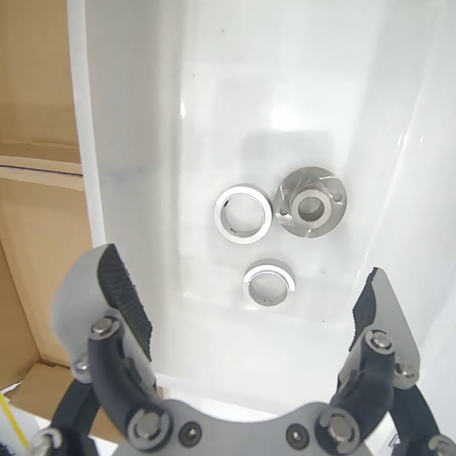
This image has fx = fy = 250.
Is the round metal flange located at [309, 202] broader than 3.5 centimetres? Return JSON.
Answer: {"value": true}
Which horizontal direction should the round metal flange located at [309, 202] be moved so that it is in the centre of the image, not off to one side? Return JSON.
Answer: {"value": "left"}
